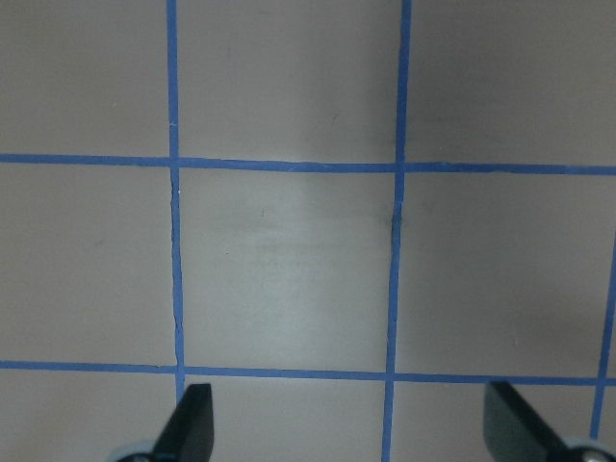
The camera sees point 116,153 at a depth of 47.9 cm.
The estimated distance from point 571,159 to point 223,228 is 37.8 cm.
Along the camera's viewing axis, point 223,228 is 48.8 cm out.
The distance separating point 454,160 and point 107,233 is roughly 38.6 cm.
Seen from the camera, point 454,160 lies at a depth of 47.2 cm.
